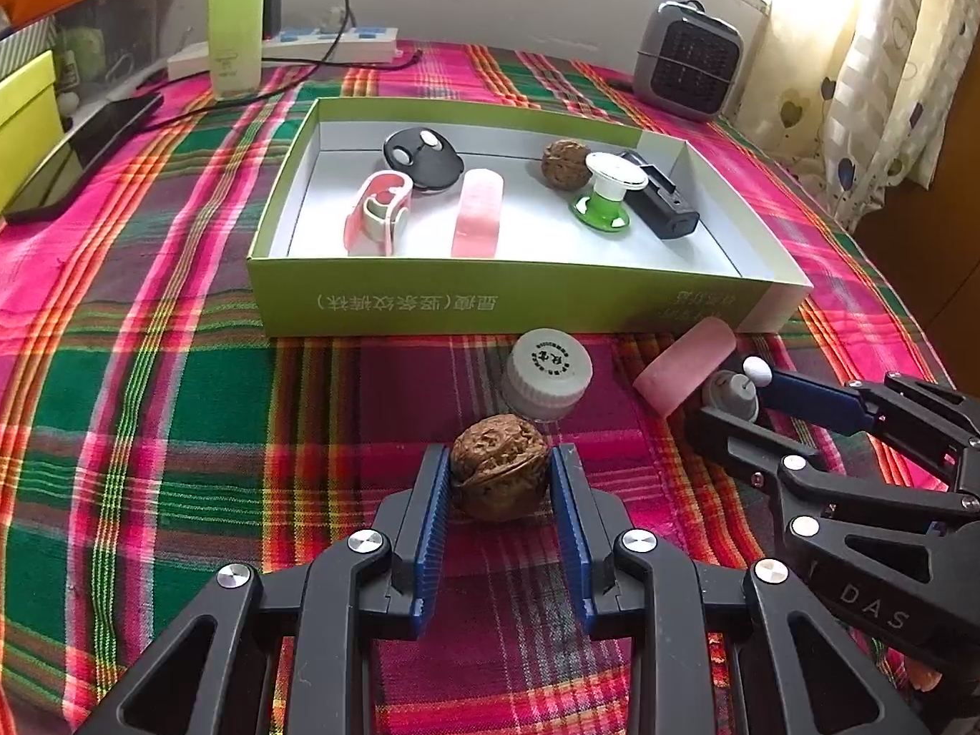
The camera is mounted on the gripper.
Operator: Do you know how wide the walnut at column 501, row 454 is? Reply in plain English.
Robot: About 1 inch, judging by the image.
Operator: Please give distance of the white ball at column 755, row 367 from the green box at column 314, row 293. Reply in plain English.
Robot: 6 inches
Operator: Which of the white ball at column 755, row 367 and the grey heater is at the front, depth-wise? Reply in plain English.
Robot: the white ball
